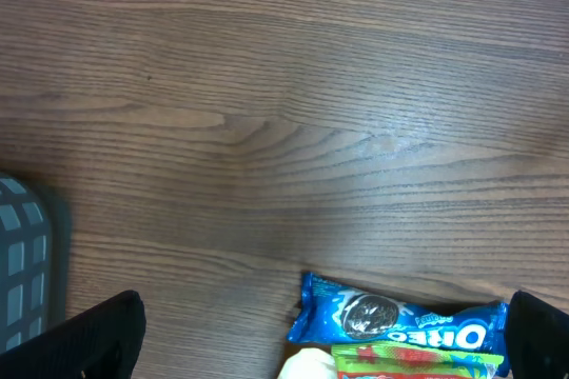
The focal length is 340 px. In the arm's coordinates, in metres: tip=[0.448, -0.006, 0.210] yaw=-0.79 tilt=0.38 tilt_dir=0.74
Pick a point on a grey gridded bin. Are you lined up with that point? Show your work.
Grey gridded bin: at (15, 217)
Where the gripper would land: (314, 209)
Gap right in the picture ~ -0.209 m
Gap up in the picture ~ 0.001 m
Picture right, in the arm's axes = (cos(yaw), sin(yaw)) = (cos(-0.79), sin(-0.79)) = (0.704, -0.710)
Picture up, in the arm's axes = (-sin(yaw), cos(yaw)) = (0.710, 0.704)
Move = gap right * picture right + gap up * picture up = -0.209 * (0.704, -0.710) + 0.001 * (0.710, 0.704) = (-0.146, 0.149) m
Goal = tip + move = (0.448, -0.006) + (-0.146, 0.149) = (0.302, 0.143) m
Distance to move = sqrt((-0.146)**2 + 0.149**2) = 0.209 m
Lined up (within 0.02 m)? 0.209 >= 0.02, so no
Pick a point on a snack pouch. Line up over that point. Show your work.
Snack pouch: at (347, 316)
Where the gripper would land: (314, 209)
Gap right in the picture ~ 0.027 m
Gap up in the picture ~ -0.083 m
Picture right, in the arm's axes = (cos(yaw), sin(yaw)) = (cos(-0.79), sin(-0.79)) = (0.704, -0.710)
Picture up, in the arm's axes = (-sin(yaw), cos(yaw)) = (0.710, 0.704)
Move = gap right * picture right + gap up * picture up = 0.027 * (0.704, -0.710) + (-0.083) * (0.710, 0.704) = (-0.040, -0.078) m
Goal = tip + move = (0.448, -0.006) + (-0.040, -0.078) = (0.408, -0.084) m
Distance to move = sqrt((-0.040)**2 + (-0.078)**2) = 0.088 m
Lined up before the move (within 0.02 m)? 0.088 >= 0.02, so no
